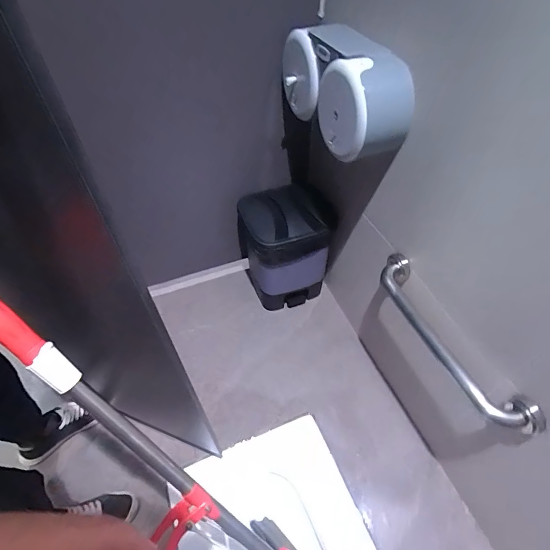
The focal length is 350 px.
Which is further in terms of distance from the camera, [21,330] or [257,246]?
[257,246]

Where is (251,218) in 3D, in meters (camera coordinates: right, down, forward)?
(-0.071, -0.169, 1.062)

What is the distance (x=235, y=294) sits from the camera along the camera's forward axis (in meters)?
1.28

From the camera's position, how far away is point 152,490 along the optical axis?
0.89 metres

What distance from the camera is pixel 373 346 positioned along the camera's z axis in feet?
3.58

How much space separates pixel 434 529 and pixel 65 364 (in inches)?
35.91

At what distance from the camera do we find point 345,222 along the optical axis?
119.2 centimetres

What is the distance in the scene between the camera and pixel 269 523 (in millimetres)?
753

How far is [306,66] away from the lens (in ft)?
2.60

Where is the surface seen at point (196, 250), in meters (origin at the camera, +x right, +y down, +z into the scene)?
(-0.333, -0.105, 1.506)

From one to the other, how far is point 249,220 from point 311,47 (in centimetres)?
46.7

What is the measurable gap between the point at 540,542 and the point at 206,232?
1331 mm

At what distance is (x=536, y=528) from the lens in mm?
775

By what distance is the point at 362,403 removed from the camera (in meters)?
1.01

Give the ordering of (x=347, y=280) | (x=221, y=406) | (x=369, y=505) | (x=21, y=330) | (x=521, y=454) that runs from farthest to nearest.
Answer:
(x=347, y=280)
(x=221, y=406)
(x=369, y=505)
(x=521, y=454)
(x=21, y=330)

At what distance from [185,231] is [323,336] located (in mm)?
723

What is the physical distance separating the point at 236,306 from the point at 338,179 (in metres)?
0.54

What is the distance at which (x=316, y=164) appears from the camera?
3.442 ft

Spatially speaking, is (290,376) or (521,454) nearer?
(521,454)

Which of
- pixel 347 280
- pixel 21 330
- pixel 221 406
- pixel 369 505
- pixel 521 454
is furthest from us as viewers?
pixel 347 280

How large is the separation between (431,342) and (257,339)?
605 mm

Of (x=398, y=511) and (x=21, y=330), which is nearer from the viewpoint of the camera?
(x=21, y=330)

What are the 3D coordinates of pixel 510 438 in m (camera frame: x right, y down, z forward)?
(0.448, 0.311, 0.674)
